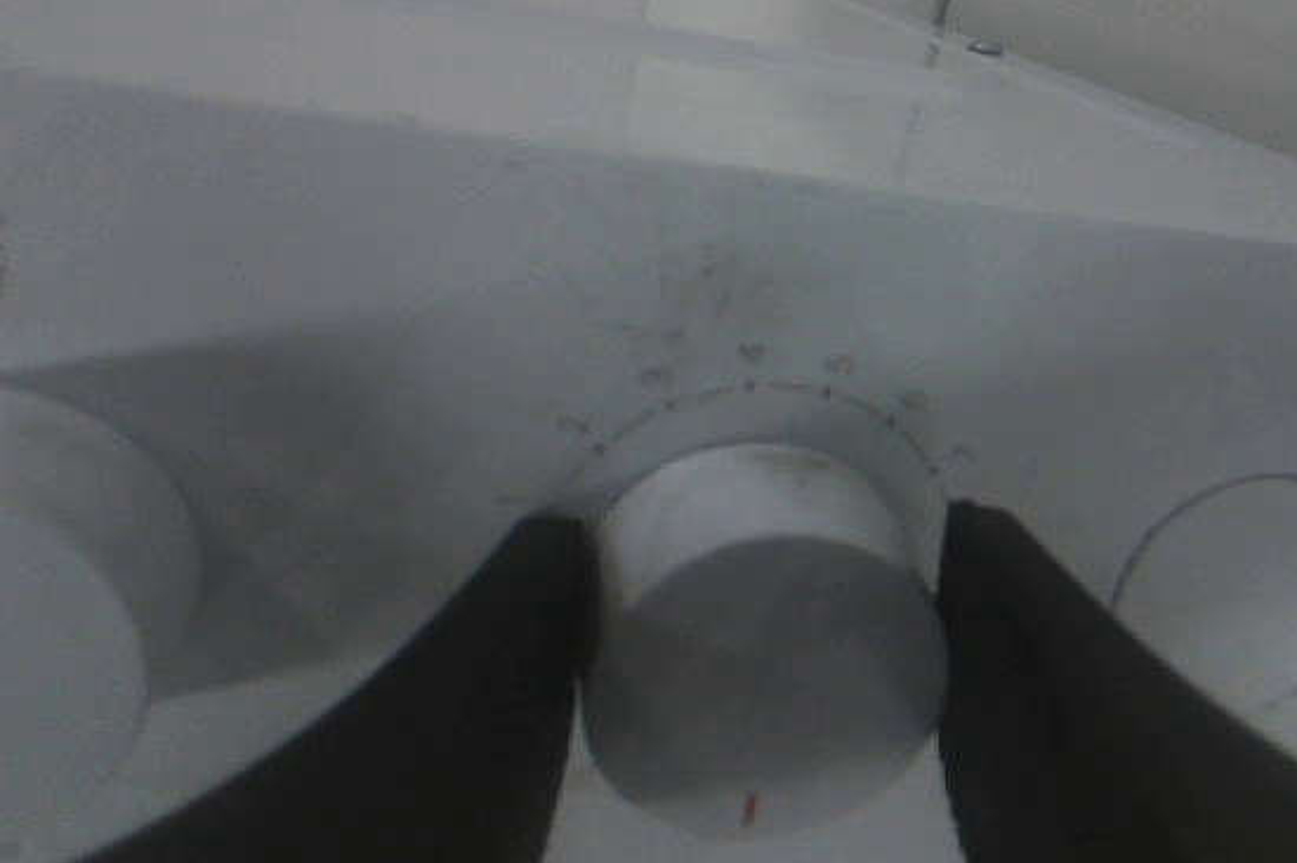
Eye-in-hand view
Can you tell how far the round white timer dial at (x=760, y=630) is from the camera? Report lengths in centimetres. 10.9
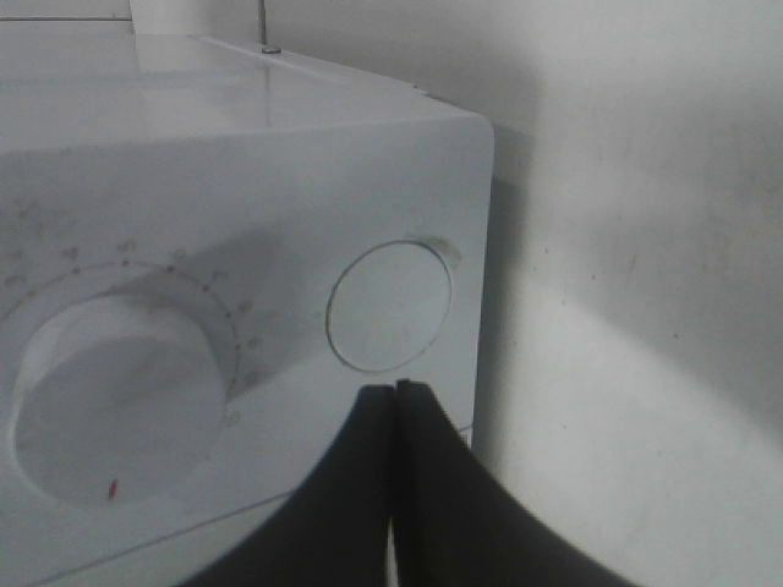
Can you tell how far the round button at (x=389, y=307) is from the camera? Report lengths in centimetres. 15.2
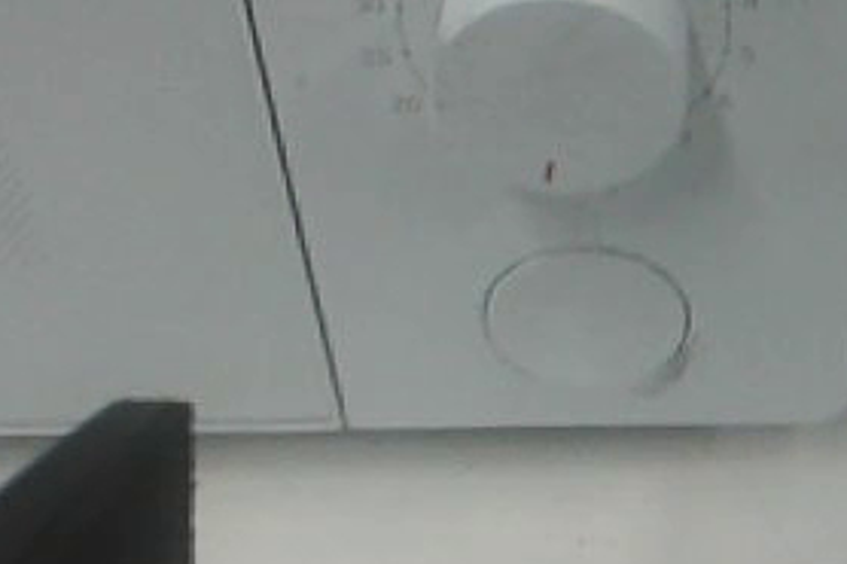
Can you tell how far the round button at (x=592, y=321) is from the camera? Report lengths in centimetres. 26.0
